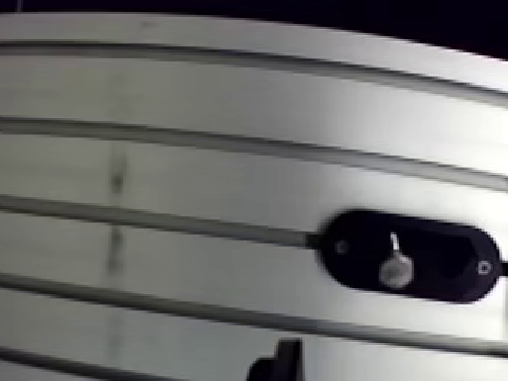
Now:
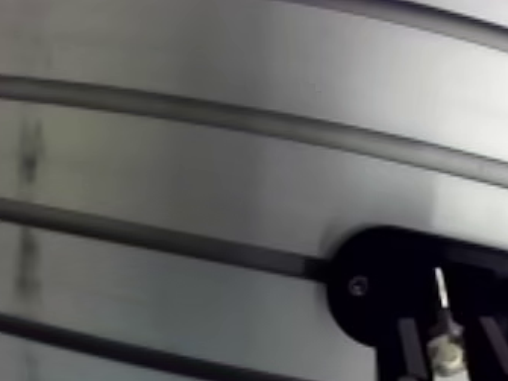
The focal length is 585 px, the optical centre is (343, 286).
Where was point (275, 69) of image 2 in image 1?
[282, 113]
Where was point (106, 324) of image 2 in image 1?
[173, 289]
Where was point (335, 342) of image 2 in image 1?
[331, 289]
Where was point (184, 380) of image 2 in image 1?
[228, 325]
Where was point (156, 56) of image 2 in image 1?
[205, 108]
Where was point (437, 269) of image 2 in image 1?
[392, 231]
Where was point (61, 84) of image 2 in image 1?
[138, 127]
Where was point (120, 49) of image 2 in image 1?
[180, 104]
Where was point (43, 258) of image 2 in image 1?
[127, 246]
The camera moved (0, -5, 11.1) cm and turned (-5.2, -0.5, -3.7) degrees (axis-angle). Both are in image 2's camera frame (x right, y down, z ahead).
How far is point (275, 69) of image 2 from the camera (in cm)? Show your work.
Match in image 1: (282, 113)
Lens distortion: too large to triangulate
Depth ≈ 19.7 cm
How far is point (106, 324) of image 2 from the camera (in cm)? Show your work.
Match in image 1: (173, 289)
Lens distortion: too large to triangulate
Depth ≈ 22.2 cm
